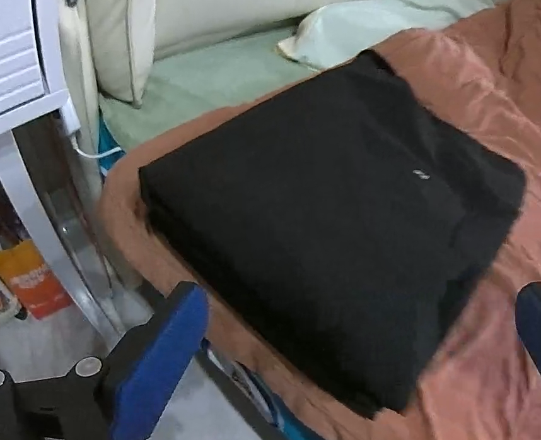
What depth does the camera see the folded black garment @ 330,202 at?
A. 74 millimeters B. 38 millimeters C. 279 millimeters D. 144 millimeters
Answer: C.
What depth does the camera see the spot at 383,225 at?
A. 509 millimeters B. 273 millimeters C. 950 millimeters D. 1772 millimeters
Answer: B.
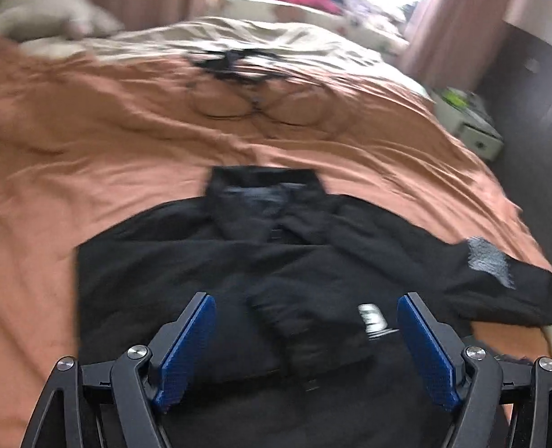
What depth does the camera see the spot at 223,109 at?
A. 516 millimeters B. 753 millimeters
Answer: A.
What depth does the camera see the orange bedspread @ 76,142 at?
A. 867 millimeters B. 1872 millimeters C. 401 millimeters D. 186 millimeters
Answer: C.
